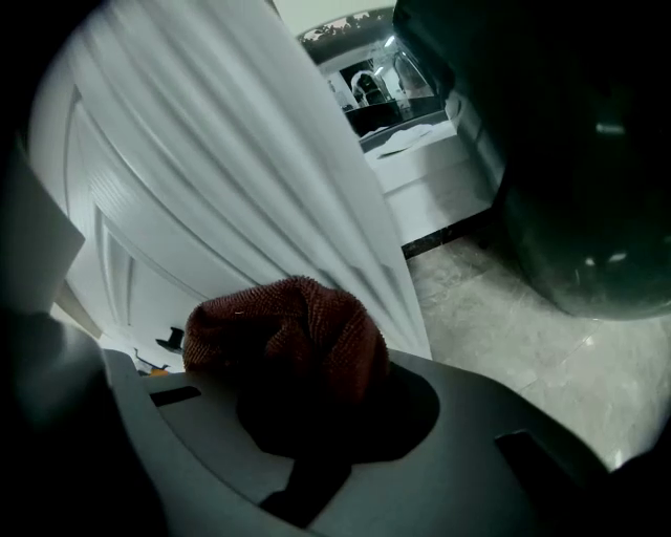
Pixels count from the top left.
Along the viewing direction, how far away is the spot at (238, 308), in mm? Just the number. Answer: 66
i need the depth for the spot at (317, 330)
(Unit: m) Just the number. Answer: 0.067
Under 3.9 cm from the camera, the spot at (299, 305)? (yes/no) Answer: No
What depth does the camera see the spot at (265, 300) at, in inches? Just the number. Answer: 2.7
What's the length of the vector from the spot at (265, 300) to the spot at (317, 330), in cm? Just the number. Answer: 2.8
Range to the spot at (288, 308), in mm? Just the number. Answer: 70
